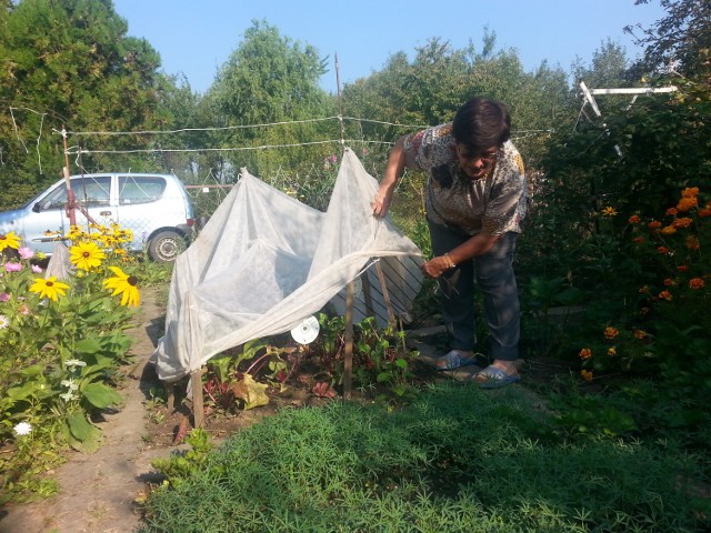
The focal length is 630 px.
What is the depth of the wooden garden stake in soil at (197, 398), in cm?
324.2
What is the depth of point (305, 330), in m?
3.68
